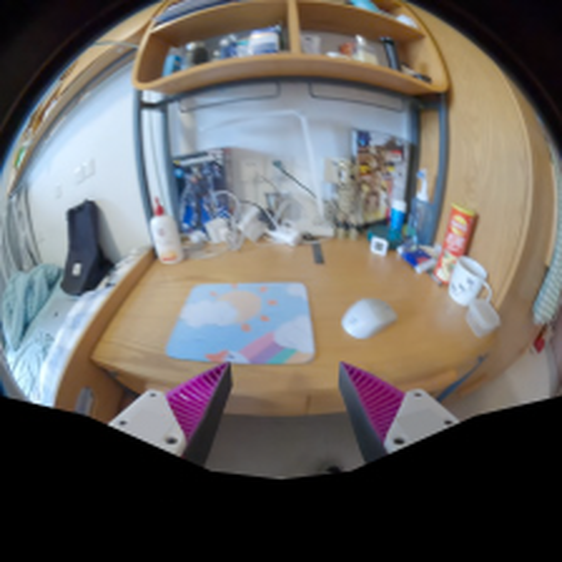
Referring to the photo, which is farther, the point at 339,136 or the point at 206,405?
the point at 339,136

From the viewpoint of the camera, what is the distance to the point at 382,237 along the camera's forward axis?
0.627 meters

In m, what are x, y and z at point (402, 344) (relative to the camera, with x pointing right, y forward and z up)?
(0.213, 0.332, -0.114)

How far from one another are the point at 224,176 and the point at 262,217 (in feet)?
0.626

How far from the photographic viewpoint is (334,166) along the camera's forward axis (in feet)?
2.049

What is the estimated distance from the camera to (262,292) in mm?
473

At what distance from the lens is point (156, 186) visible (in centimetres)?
69.8

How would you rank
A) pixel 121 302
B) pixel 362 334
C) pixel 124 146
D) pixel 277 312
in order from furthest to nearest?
pixel 124 146 → pixel 121 302 → pixel 277 312 → pixel 362 334

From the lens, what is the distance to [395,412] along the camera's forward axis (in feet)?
0.259

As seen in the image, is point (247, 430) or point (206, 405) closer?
point (206, 405)

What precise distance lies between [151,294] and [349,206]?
626 millimetres

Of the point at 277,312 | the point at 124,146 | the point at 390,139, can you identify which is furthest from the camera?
the point at 124,146

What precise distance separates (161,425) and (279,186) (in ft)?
2.492

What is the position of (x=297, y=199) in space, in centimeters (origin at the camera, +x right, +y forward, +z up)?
(5.6, 74.6, 28.8)

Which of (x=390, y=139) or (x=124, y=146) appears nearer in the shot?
(x=390, y=139)

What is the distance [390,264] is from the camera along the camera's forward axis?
551 mm

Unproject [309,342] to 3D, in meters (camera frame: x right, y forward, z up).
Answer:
(0.047, 0.355, -0.104)

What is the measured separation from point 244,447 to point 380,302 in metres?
0.726

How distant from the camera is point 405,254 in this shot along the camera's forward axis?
0.561 meters

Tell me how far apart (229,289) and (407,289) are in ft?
1.360

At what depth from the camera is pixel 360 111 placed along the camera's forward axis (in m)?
0.543

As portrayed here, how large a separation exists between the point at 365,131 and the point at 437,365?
0.660 metres

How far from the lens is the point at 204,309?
0.430 m
